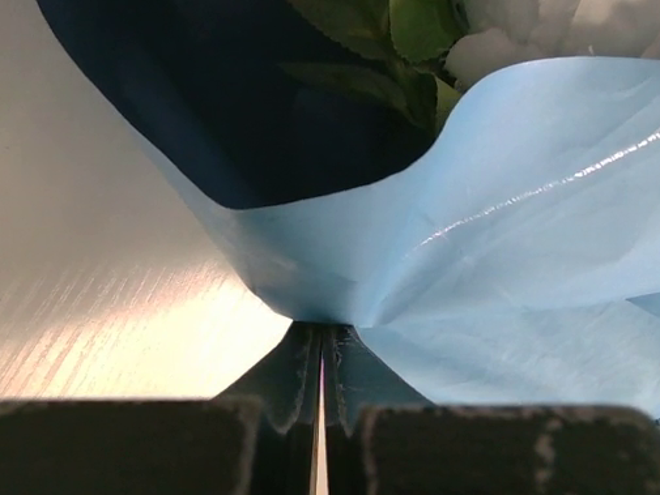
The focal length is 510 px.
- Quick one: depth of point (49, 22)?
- The depth is 10.7 centimeters.
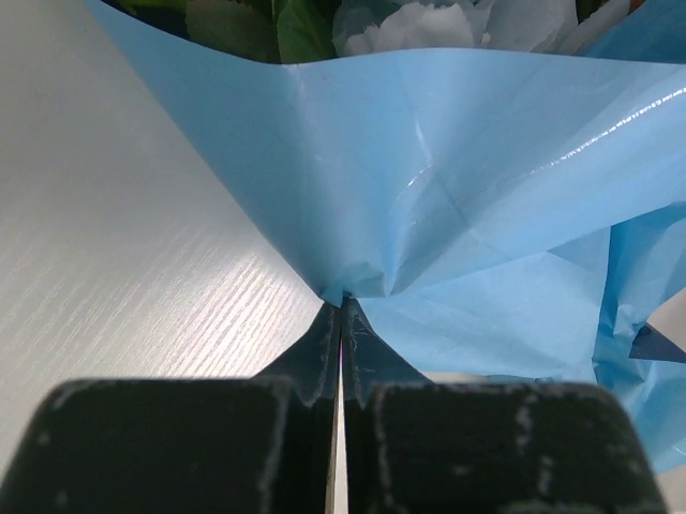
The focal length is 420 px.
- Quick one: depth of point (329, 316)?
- The depth is 12.5 centimeters.
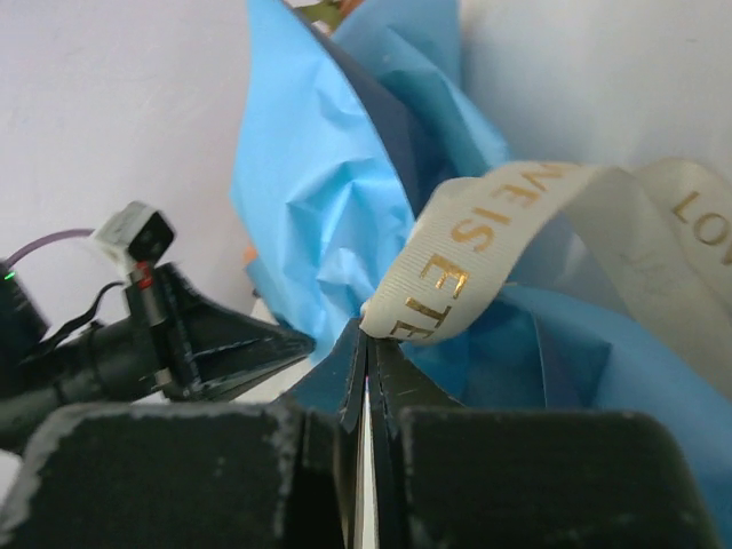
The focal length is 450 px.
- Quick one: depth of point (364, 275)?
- The depth is 20.8 centimeters.
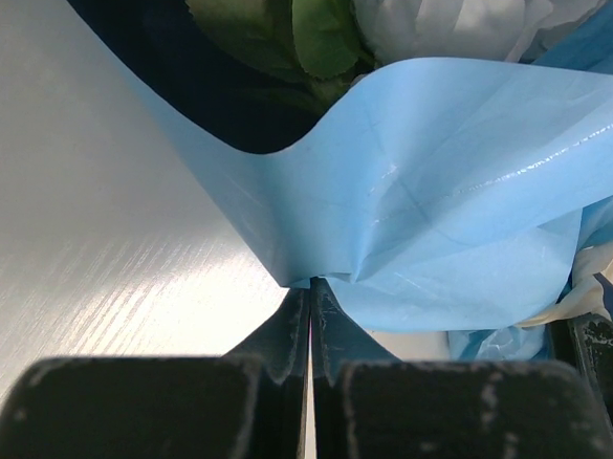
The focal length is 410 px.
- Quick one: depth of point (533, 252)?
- The depth is 16.3 centimeters.
